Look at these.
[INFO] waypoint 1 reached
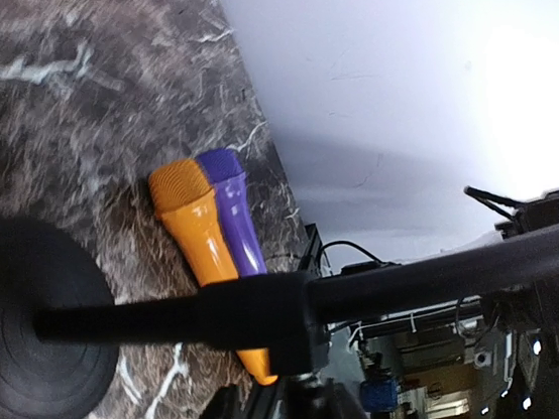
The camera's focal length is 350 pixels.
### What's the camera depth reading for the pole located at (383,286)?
79 millimeters

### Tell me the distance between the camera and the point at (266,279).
87 millimeters

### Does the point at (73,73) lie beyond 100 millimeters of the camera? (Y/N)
Y

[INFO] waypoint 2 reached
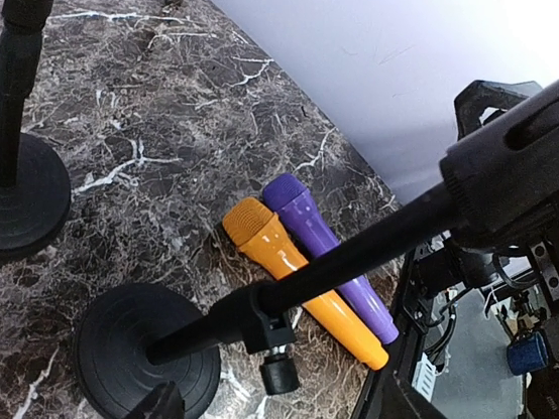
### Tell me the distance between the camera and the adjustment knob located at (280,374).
124 millimeters

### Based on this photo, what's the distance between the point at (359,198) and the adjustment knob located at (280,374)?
438 millimeters

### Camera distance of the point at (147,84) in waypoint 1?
291 millimeters

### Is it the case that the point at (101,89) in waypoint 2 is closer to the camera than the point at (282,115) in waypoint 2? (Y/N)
Y

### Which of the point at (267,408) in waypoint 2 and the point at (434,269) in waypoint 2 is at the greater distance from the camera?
the point at (434,269) in waypoint 2

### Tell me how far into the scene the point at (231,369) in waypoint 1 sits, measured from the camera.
301 millimeters

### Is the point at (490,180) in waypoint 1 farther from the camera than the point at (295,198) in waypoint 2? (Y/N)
Y

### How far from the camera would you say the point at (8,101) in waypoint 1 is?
151 millimeters

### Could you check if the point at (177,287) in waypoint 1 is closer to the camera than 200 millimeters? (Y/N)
N

